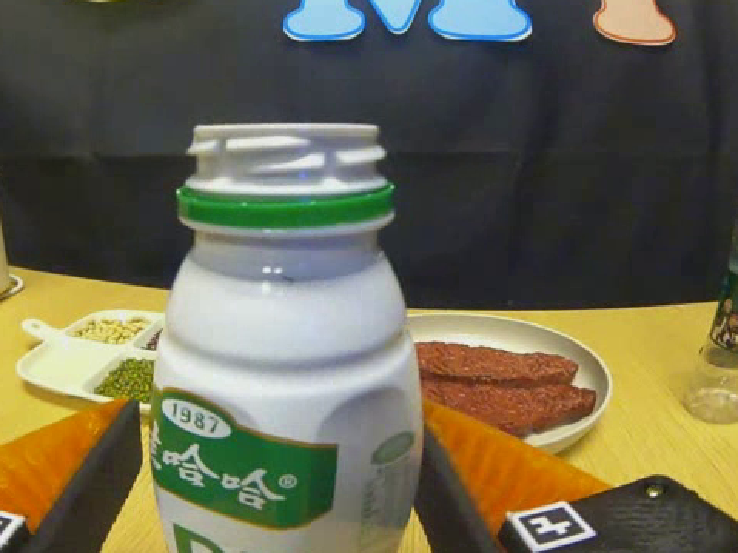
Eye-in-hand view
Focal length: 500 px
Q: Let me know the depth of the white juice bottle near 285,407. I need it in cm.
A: about 8.7 centimeters
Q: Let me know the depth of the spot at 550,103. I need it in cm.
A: about 59.4 centimeters
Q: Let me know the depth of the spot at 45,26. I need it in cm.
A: about 51.4 centimeters
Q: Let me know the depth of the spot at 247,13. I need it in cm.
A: about 53.7 centimeters
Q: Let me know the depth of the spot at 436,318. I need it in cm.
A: about 42.2 centimeters
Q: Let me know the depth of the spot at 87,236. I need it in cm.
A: about 60.9 centimeters
